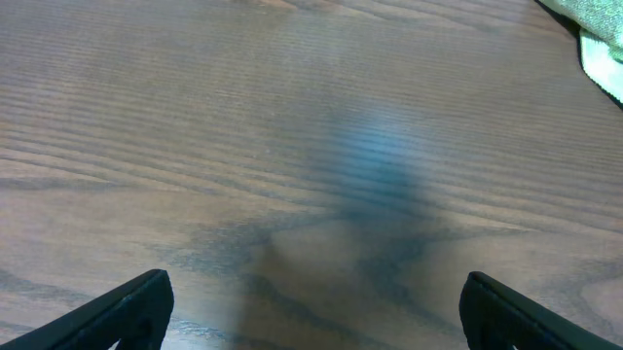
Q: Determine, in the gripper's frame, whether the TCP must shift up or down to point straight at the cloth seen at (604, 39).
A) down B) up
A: B
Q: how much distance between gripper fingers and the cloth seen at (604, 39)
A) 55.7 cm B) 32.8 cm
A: B
